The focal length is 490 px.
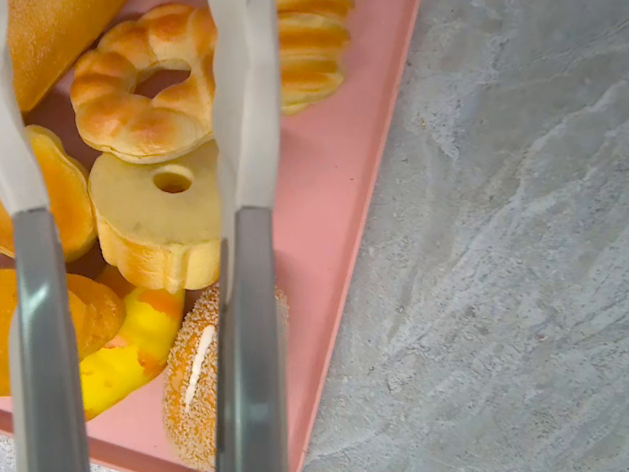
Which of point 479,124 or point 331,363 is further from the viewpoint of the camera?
point 479,124

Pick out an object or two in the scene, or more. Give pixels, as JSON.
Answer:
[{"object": "pale ring cake", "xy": [137, 229]}]

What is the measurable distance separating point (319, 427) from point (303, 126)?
0.175 meters

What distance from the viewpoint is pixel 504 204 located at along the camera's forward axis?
1.149 feet

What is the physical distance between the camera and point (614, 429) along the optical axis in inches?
14.43

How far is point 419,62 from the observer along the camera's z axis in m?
0.338

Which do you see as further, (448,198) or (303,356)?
(448,198)

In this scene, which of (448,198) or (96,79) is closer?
(96,79)

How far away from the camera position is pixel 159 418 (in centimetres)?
29.5

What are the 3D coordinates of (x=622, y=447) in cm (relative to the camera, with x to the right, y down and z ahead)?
(17.4, 11.9, 36.8)

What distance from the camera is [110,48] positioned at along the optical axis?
26.1 centimetres

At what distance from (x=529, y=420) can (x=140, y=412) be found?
238mm

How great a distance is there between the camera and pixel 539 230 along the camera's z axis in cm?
35.5

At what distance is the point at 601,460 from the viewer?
0.365 meters

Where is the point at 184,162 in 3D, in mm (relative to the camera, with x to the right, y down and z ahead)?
(-68, -35, 249)

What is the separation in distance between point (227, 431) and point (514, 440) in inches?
12.32

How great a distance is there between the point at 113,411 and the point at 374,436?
164 mm

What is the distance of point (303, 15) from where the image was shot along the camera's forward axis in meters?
0.276
